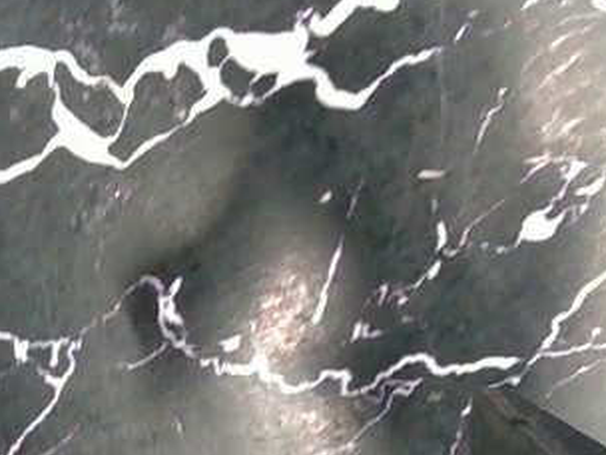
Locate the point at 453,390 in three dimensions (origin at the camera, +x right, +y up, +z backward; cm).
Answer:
(3.2, -3.5, -18.4)

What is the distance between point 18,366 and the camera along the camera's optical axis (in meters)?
0.201

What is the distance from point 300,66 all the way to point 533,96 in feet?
0.152

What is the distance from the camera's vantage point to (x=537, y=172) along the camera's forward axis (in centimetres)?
17.4

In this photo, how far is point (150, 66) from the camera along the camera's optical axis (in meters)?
0.184

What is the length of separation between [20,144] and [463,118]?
96 mm

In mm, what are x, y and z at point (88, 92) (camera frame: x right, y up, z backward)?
(-46, 29, -187)

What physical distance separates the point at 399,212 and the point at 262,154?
0.031 meters

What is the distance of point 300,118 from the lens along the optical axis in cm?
18.0

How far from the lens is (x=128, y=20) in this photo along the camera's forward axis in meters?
0.183

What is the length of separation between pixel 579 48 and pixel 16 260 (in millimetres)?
128

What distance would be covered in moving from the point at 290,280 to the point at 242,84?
0.138 feet

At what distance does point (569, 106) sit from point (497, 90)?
0.014m

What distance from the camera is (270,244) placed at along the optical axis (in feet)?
0.608

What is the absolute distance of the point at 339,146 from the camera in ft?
0.590

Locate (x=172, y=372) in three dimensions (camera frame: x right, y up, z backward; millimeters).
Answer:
(-30, -33, -194)

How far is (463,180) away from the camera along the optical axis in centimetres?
17.7

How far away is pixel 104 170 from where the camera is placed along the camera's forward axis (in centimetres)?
18.9
